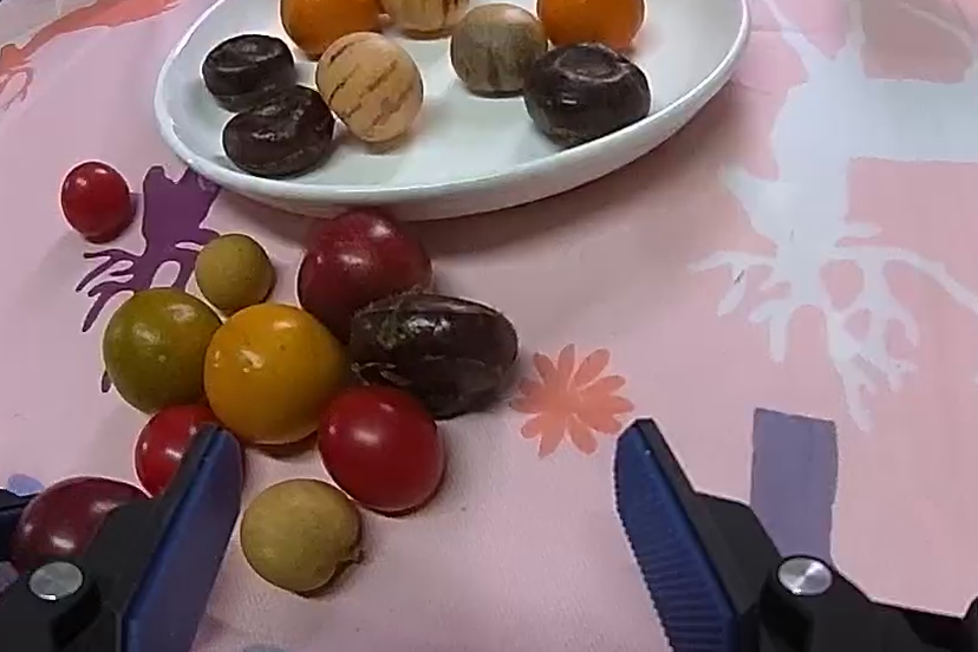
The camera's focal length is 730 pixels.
Q1. How far back from the lens is the glossy red apple-like fruit at pixel [64, 515] in inches? No need to be exact. Number only.
A1. 6

Q2. How much is the distance from the glossy red apple-like fruit at pixel [64, 515] to the white oval plate at pixel [471, 154] in inches? No need to be exact. Number only.
A2. 7

Q3. With the gripper opened to 1 inch, will the small matte tan fruit at pixel [366, 73] fit between the fingers?
A3. No

